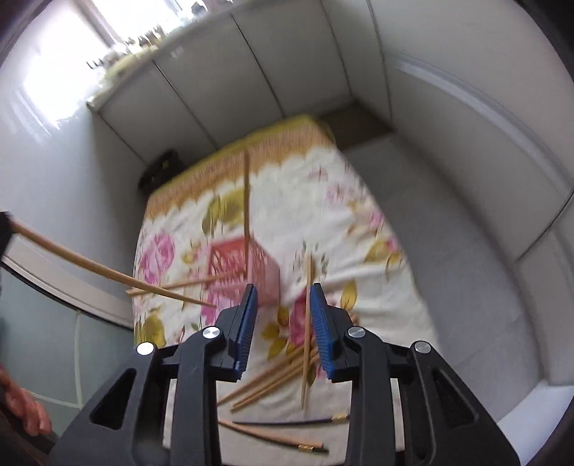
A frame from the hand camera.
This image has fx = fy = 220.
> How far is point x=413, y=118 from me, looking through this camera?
61 centimetres
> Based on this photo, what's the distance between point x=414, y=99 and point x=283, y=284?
72 centimetres
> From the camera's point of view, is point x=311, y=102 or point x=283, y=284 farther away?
Point x=311, y=102
